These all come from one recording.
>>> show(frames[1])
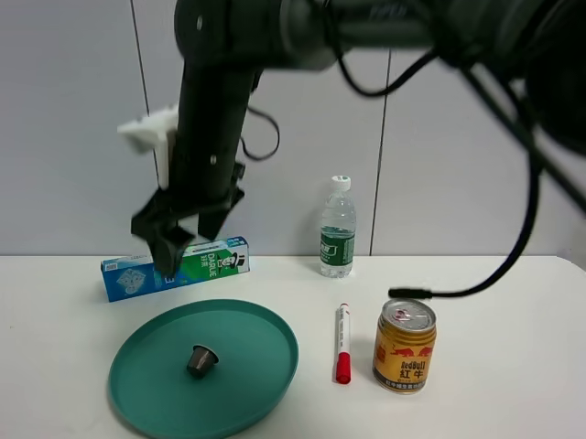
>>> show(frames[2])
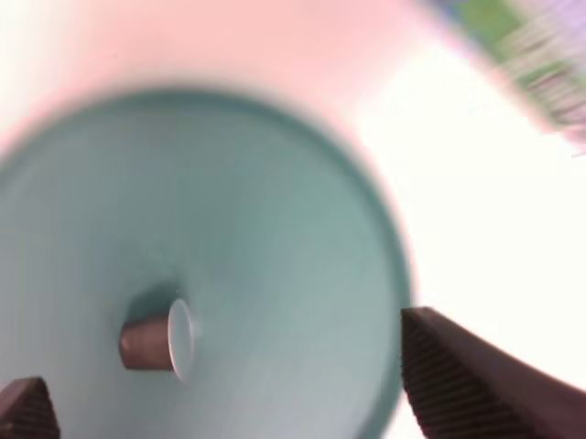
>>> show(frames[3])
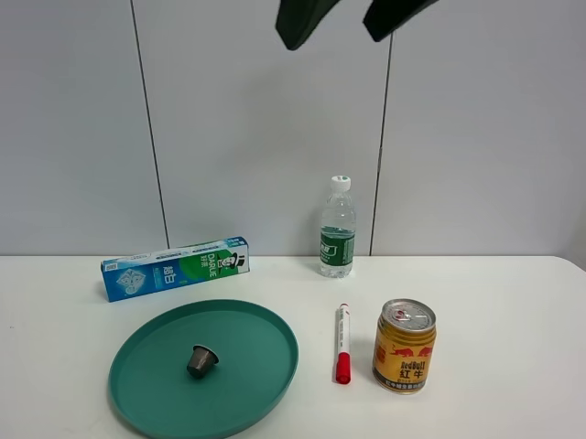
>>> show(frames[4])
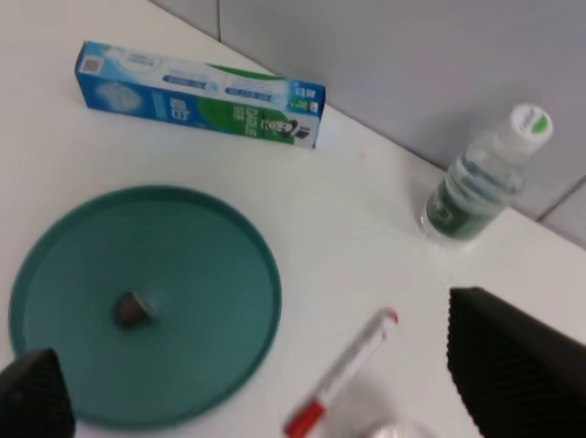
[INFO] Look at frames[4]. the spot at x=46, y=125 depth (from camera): 21 inches
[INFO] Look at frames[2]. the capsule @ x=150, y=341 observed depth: 9 inches
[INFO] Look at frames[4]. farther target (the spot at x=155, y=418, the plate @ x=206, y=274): the plate @ x=206, y=274
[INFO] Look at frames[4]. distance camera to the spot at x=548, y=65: 16 inches
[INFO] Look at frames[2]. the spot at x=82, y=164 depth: 9 inches
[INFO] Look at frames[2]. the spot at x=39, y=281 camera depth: 9 inches
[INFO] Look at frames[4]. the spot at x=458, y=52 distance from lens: 18 inches
